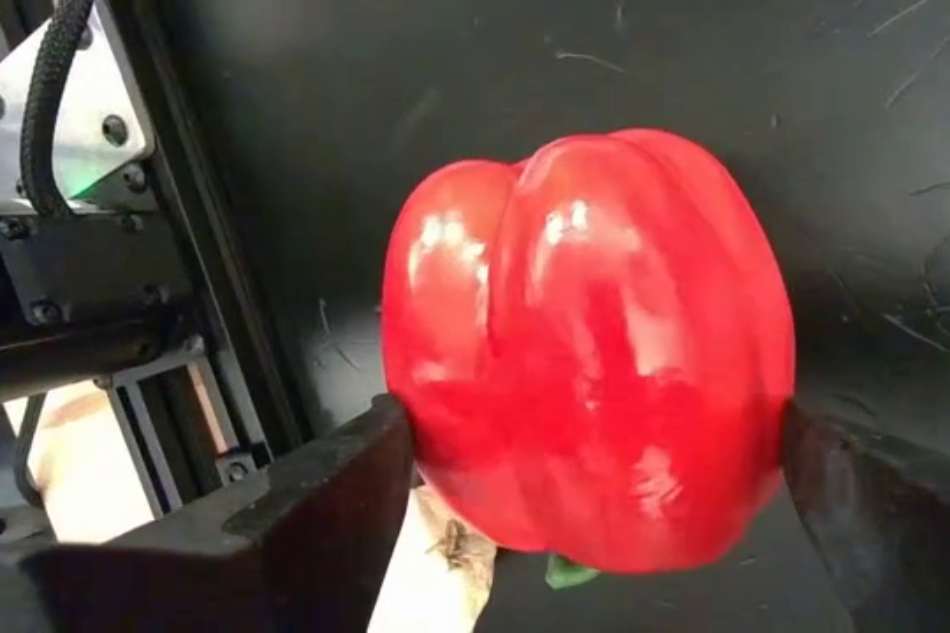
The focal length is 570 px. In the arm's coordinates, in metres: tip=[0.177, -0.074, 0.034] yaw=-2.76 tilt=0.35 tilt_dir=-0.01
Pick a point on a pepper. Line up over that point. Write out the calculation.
Pepper: at (586, 352)
Spot straight below the gripper: (601, 420)
Error right in the image ≈ 0.002 m
Error up in the image ≈ 0.018 m
Image right, in the arm's axes = (cos(yaw), sin(yaw)) = (cos(-2.76), sin(-2.76)) = (-0.928, -0.372)
Image up, in the arm's axes = (-sin(yaw), cos(yaw)) = (0.372, -0.928)
Move = error right × image right + error up × image up = 0.002 × (-0.928, -0.372) + 0.018 × (0.372, -0.928) = (0.005, -0.017) m
Target = tip + move = (0.177, -0.074) + (0.005, -0.017) = (0.182, -0.091) m
Length of the move = √(0.005² + (-0.017)²) = 0.018 m
Lined up before moving (within 0.02 m)? 0.018 < 0.02, so yes
